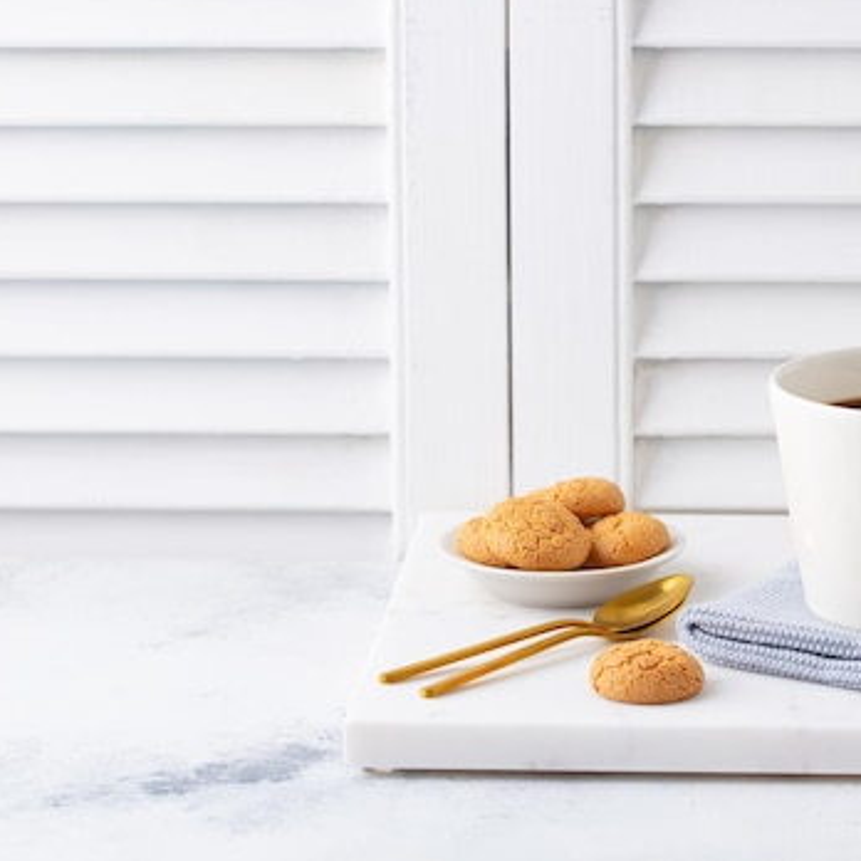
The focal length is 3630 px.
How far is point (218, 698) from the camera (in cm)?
119.4
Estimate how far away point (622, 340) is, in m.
1.320
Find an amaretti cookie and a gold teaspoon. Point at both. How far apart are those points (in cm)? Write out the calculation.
Amaretti cookie: pixel (646, 671), depth ≈ 113.9 cm
Gold teaspoon: pixel (602, 622), depth ≈ 120.0 cm
Offset across the image ≈ 1.9 cm
Depth offset = 120.0 - 113.9 = 6.1 cm
Distance = sqrt(offset across the image^2 + depth offset^2) = sqrt(1.9^2 + 6.1^2) = 6.4 cm
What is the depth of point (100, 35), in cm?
131.0
